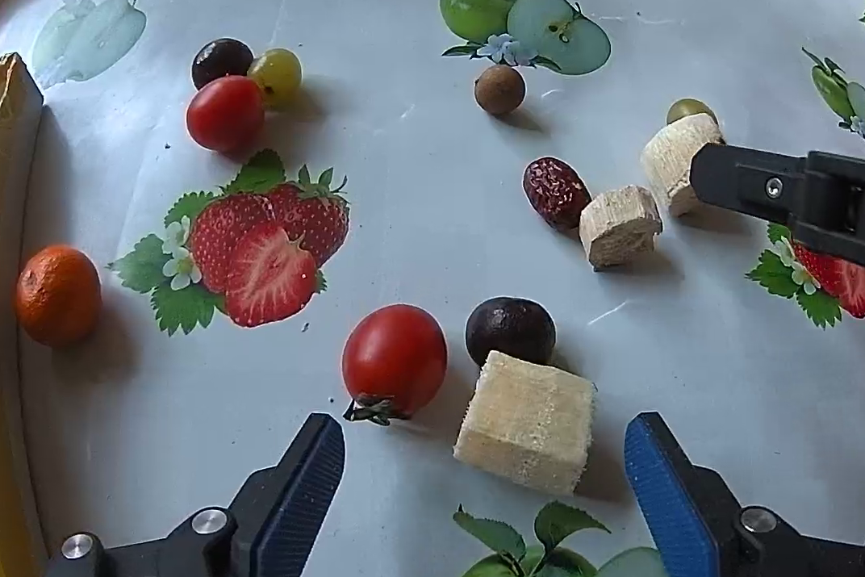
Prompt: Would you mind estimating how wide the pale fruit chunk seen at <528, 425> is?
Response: 32 millimetres

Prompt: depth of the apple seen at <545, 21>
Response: 233 millimetres

